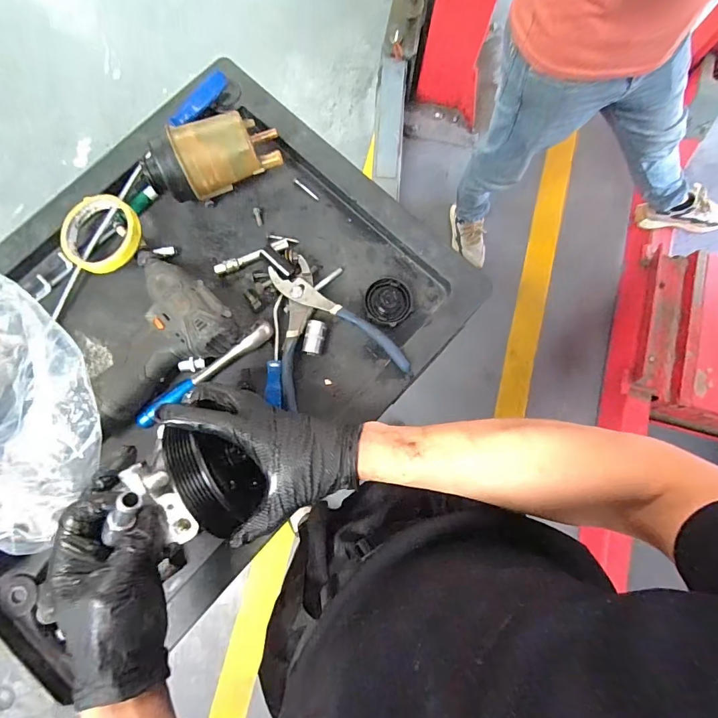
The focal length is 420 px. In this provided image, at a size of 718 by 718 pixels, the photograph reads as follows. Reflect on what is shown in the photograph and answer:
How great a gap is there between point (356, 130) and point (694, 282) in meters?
1.256

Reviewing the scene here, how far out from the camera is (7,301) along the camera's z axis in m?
0.429

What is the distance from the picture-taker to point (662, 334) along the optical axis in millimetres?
1290

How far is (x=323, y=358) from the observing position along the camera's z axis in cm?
49.8

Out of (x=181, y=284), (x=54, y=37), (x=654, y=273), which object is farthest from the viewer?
(x=54, y=37)

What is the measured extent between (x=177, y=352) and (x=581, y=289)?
1.565 metres

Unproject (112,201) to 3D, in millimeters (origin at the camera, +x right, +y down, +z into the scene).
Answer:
(-293, -187, 498)

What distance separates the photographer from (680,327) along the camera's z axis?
128.7 cm

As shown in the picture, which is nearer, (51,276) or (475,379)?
(51,276)

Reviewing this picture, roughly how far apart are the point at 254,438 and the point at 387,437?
4.68 inches

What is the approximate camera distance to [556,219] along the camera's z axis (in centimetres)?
153.4

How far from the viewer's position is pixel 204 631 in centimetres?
128.8

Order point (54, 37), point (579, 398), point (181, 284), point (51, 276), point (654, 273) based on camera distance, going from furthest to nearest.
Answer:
point (54, 37)
point (579, 398)
point (654, 273)
point (51, 276)
point (181, 284)

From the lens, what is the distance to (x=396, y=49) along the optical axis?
1.396 meters

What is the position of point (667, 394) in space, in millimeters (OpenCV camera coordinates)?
(939, 109, 1275)

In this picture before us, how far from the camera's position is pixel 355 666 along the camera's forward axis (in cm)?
26.3

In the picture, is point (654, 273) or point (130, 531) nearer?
point (130, 531)

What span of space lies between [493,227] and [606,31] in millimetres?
968

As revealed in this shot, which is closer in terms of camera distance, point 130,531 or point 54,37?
point 130,531

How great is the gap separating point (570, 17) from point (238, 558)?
926 millimetres

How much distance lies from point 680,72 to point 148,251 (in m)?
1.036

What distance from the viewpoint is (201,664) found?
4.129 ft

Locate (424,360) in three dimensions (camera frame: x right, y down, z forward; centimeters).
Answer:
(7.5, 0.1, 48.1)
